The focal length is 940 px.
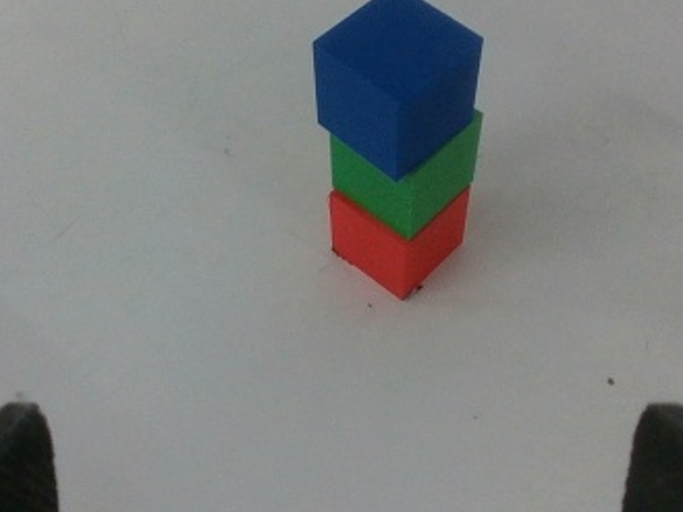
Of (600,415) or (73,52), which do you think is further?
(73,52)

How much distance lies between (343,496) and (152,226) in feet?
0.59

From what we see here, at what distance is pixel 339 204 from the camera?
46.1 centimetres

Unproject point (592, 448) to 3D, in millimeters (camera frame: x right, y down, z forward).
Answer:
(114, 88, 441)

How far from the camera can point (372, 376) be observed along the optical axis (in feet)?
1.51

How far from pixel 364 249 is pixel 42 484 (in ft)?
1.22

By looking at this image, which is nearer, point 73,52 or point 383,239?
point 383,239

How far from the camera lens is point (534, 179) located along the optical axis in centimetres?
52.3

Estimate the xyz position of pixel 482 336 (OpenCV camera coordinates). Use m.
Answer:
(0.070, 0.040, 0.472)

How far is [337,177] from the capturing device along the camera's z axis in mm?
450

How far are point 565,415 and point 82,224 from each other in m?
0.27

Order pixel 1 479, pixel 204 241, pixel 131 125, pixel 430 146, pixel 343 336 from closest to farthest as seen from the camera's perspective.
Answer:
pixel 1 479 < pixel 430 146 < pixel 343 336 < pixel 204 241 < pixel 131 125

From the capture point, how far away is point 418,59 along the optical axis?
37.1 centimetres

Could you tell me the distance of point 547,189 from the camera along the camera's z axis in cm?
51.9

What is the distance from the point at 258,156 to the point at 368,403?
0.16m

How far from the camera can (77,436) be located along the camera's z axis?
0.45m

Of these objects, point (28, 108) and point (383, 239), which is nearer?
point (383, 239)

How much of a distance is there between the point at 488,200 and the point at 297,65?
0.15 m

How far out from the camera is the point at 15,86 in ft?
1.86

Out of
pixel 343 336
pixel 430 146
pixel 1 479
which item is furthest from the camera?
pixel 343 336

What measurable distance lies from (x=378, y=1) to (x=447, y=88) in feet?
0.16

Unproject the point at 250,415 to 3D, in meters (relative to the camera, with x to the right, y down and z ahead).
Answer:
(-0.044, 0.077, 0.452)

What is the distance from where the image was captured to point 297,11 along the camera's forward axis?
0.59 metres
